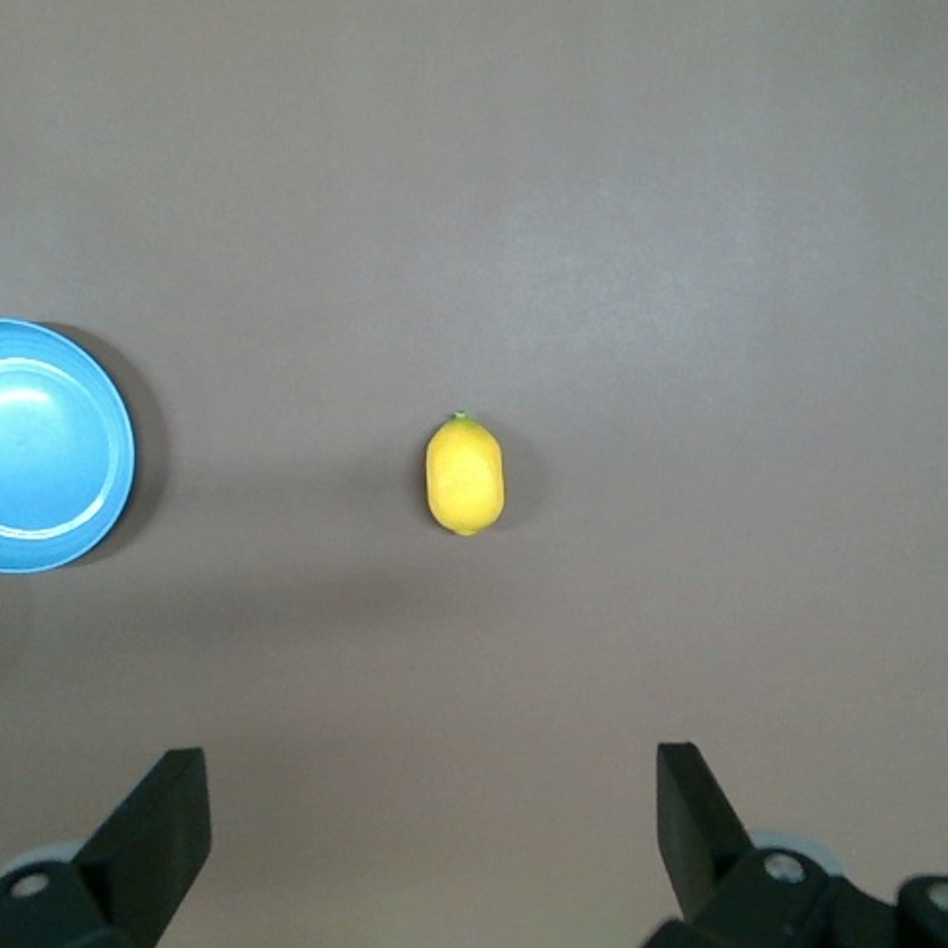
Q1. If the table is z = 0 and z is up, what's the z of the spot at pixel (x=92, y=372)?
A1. ~1.5 cm

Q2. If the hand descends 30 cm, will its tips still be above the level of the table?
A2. Yes

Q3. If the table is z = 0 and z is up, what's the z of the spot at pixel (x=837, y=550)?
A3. ~0.0 cm

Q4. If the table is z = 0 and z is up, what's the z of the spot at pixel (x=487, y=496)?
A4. ~5.4 cm

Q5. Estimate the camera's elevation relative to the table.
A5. ~60.4 cm

